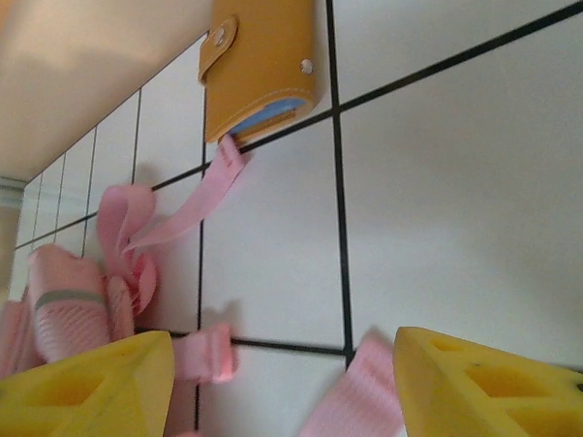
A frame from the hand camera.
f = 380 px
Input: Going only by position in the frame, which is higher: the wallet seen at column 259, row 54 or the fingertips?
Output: In the frame, the wallet seen at column 259, row 54 appears higher than the fingertips.
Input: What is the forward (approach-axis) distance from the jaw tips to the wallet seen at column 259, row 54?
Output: Something like 12.9 centimeters.
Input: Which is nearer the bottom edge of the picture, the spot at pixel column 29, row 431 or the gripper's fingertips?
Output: The spot at pixel column 29, row 431 is closer to the bottom edge than the gripper's fingertips.
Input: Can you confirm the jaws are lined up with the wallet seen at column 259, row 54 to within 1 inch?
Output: no
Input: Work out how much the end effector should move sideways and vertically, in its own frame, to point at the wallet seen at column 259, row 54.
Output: Go 0.9 centimeters to the left and 5.7 centimeters up.
